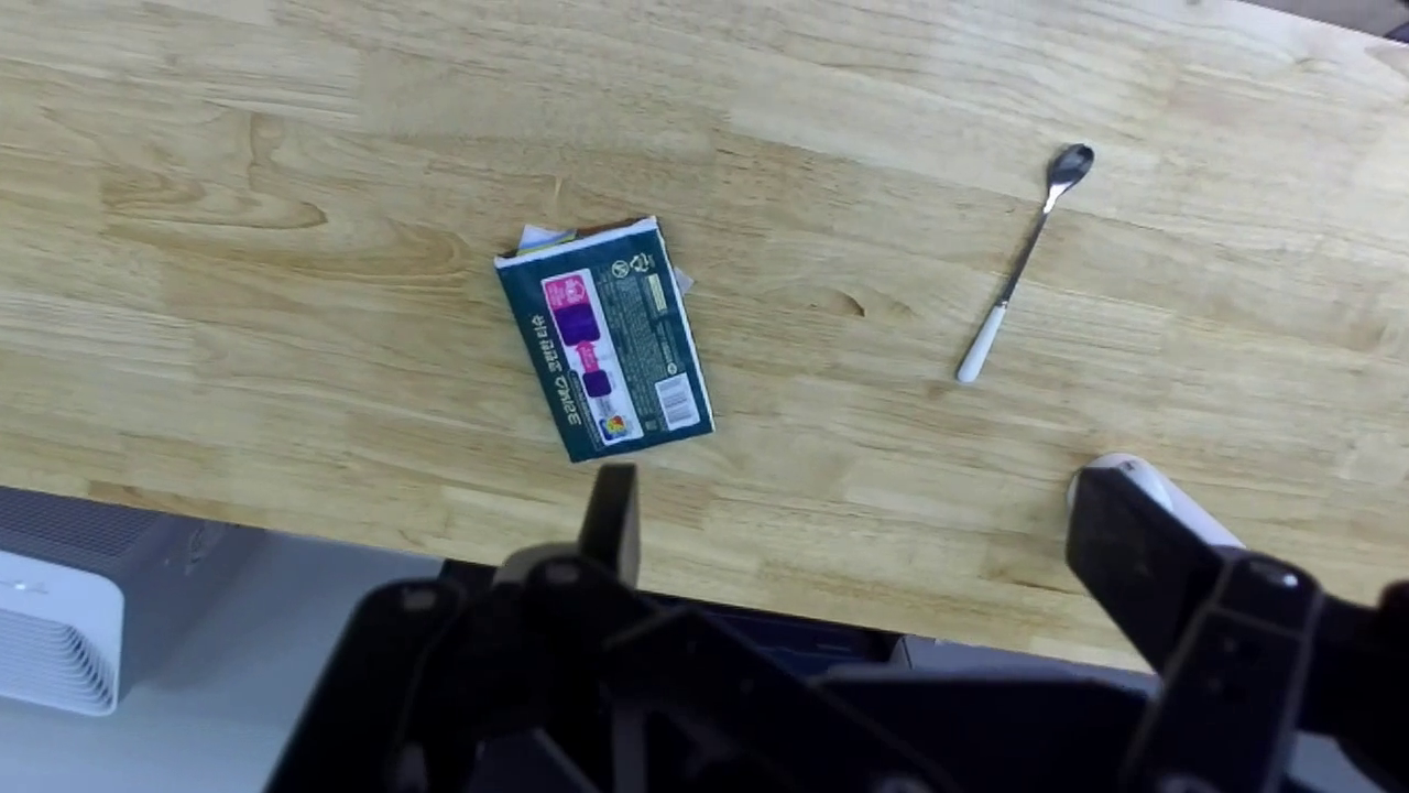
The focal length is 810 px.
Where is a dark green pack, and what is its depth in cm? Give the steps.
Location: (618, 352)
Opposite edges: (527, 353), (687, 315)
Span in the image = sqrt((687 - 527)^2 + (353 - 315)^2) = 164 px
Physical span: about 11.3 cm
Depth = focal length * physical span / span in the image = 810 * 11.3 / 164 = 55.8 cm
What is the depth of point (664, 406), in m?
0.575
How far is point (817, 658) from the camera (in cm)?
101.3
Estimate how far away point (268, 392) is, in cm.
60.1
